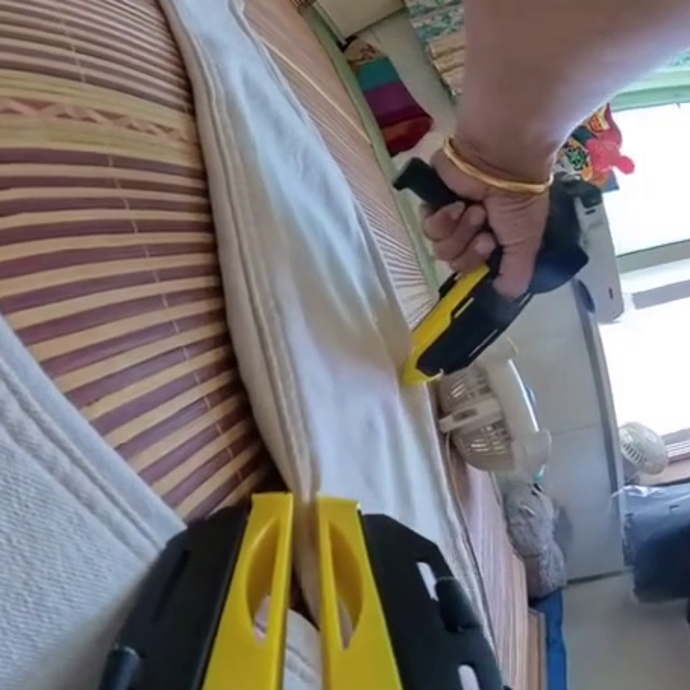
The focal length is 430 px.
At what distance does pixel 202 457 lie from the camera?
0.152 meters

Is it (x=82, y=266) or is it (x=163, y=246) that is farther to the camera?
(x=163, y=246)

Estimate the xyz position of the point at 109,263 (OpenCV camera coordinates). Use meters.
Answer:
(-0.084, -0.035, 0.148)

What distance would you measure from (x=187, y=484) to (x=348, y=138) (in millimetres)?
1016

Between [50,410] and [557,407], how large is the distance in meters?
2.070

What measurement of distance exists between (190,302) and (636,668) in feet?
7.271

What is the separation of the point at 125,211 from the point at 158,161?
5.2 cm

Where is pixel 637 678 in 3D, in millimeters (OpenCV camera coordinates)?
(1357, 1274, 1229)

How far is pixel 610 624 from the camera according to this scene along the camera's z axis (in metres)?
1.595

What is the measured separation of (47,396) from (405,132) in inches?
79.69

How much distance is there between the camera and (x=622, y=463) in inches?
72.01

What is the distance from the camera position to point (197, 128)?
0.249 meters

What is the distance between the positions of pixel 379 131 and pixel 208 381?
1.954 metres

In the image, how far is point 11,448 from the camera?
0.086 meters

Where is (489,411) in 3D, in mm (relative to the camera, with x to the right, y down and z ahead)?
(299, 124, 865)

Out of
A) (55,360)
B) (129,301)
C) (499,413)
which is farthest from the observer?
(499,413)

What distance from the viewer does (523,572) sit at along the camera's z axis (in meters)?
1.519

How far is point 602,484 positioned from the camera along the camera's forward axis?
186.6 cm

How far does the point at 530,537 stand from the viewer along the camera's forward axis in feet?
5.099

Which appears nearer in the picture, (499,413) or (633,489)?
(499,413)

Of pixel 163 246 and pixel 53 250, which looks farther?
pixel 163 246

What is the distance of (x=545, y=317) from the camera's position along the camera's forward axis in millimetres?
1843

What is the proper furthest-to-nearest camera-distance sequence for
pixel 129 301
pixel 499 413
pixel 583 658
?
pixel 583 658 > pixel 499 413 > pixel 129 301
